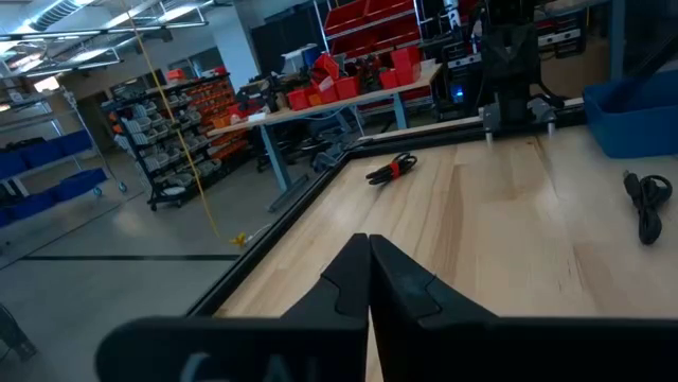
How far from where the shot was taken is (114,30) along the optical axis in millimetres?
4883

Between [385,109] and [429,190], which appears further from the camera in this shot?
[385,109]

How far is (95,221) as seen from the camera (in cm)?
436.2

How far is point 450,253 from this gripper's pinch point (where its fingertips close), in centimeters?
30.7

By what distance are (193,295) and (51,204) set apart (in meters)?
4.001

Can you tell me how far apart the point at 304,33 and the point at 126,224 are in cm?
336.2

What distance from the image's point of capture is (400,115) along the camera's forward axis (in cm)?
246.6

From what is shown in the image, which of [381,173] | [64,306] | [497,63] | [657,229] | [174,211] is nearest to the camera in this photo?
[657,229]

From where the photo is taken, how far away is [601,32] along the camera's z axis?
6.031 ft

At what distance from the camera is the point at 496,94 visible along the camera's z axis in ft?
2.180

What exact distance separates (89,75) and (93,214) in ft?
7.298

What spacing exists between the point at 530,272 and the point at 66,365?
2389 millimetres

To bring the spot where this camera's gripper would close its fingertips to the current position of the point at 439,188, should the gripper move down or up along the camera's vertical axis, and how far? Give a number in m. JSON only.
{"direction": "up", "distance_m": 0.028}

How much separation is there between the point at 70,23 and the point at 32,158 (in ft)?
6.540

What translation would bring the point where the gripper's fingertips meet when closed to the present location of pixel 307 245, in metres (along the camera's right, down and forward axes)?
(-0.059, 0.056, 0.390)

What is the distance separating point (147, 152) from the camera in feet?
12.872

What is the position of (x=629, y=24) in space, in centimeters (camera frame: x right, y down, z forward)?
(182.1, -106.6, 214.3)

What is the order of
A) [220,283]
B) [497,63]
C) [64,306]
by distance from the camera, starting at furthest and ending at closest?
[64,306], [497,63], [220,283]

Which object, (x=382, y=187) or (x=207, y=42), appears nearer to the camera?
(x=382, y=187)

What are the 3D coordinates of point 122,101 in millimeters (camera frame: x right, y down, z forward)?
(-2339, -989, 3631)

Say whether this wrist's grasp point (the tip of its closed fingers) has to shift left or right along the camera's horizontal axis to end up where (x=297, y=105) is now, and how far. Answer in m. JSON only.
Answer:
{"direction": "left", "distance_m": 0.332}

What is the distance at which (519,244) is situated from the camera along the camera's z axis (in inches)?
14.50

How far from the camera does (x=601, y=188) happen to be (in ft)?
1.380

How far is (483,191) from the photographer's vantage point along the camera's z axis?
50.0 centimetres

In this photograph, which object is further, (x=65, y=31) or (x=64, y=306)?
(x=65, y=31)

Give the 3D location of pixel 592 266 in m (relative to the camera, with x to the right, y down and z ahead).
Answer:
(0.231, 0.067, 0.312)

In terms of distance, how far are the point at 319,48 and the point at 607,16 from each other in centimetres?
353.3
